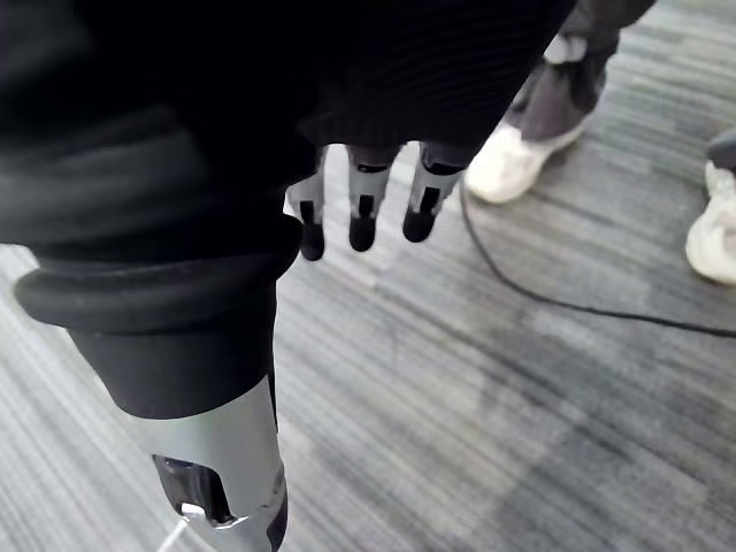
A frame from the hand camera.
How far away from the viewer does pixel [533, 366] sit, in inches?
The camera sees pixel [533, 366] at a depth of 18.5 in.
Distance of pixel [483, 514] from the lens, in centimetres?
From the lens, pixel [483, 514] is about 40.9 cm away.
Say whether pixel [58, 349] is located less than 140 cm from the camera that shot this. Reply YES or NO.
YES
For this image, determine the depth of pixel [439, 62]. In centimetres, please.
The range from the camera to pixel [439, 62] is 6.2 cm.
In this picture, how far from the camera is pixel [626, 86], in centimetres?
The distance between the lens and pixel [626, 86] is 61.5 cm.
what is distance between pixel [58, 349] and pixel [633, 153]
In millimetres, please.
In the real scene, pixel [58, 349] and pixel [633, 153] are separated by 1043 mm, point to point.
